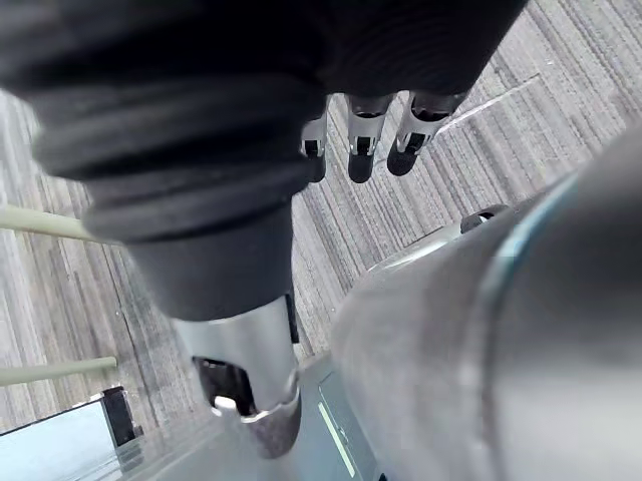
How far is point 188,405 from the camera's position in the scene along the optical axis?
0.640 m

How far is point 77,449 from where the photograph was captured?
60.1 cm

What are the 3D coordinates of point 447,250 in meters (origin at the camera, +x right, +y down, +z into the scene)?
(0.043, -0.001, 0.098)

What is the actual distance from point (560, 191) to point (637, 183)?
2.7 cm

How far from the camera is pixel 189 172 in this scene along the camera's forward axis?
5.1cm

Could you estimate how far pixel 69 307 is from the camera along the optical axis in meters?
0.770

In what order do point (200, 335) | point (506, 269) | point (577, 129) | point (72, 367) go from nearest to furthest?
point (200, 335), point (506, 269), point (577, 129), point (72, 367)

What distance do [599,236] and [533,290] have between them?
0.020 meters

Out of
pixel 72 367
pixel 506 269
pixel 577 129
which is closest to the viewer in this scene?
pixel 506 269

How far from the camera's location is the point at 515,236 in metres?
0.094

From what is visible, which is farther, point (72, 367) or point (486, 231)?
point (72, 367)

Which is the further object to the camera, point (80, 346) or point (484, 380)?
point (80, 346)

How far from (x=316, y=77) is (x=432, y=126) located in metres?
0.095

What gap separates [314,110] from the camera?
0.062m

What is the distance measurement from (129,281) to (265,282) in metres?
0.792

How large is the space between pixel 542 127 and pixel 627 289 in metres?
0.569

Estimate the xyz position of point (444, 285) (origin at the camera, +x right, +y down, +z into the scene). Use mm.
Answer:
(42, 10, 96)

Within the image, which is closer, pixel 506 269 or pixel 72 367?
pixel 506 269

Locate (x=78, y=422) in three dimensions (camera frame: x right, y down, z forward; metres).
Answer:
(-0.500, 0.363, 0.634)

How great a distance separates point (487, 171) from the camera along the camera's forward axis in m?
0.509

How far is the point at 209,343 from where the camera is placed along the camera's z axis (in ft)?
0.206

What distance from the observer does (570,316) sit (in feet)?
0.220

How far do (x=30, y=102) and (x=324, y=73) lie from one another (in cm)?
5.2
